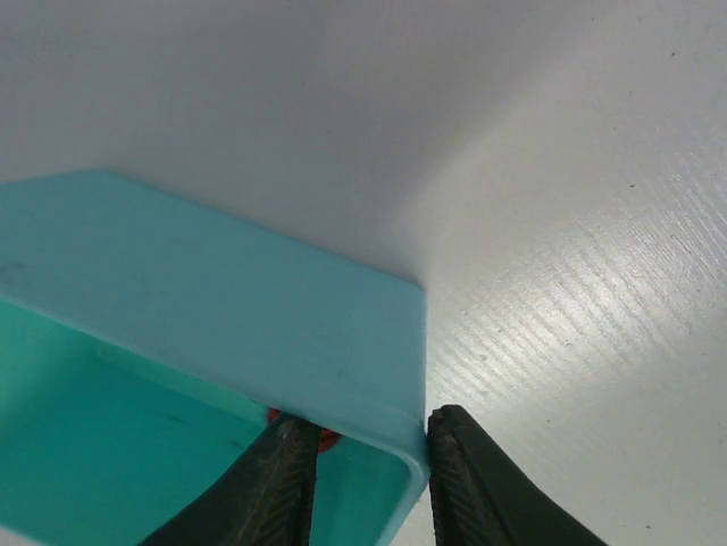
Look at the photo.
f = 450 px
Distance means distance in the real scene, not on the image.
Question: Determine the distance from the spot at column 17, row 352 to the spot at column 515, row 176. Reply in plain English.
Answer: Around 6.6in, point to point.

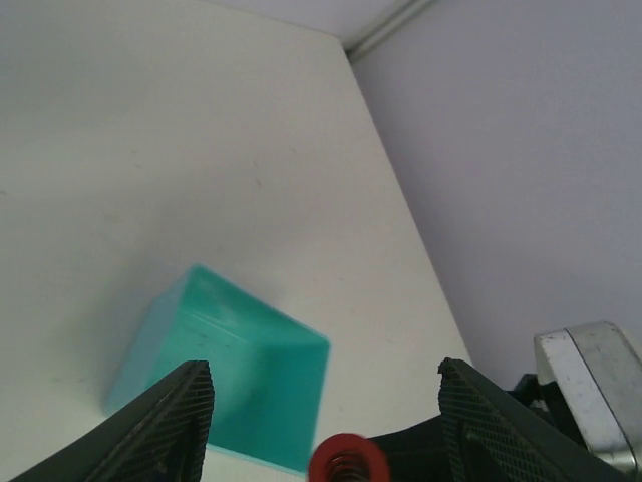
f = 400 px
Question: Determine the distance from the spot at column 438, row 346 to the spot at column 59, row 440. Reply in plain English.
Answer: Around 20.0in, point to point.

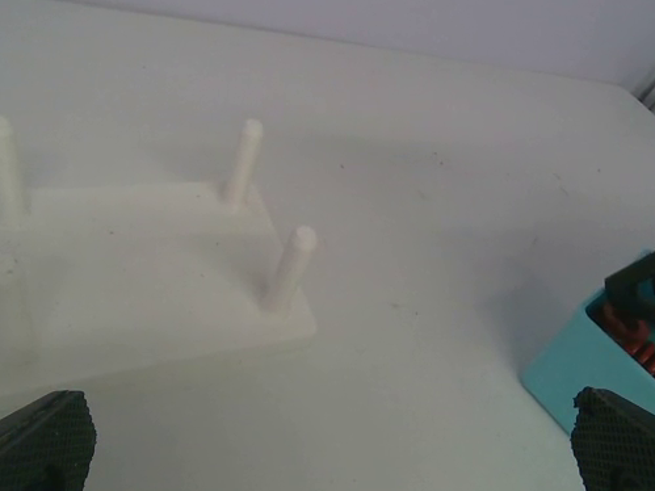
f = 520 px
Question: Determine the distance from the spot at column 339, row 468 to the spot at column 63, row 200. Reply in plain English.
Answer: Around 7.9in, point to point.

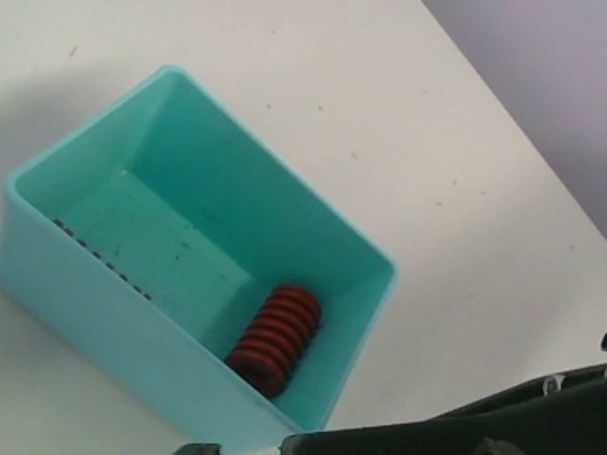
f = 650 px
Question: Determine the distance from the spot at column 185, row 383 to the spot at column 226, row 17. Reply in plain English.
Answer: Around 11.2in, point to point.

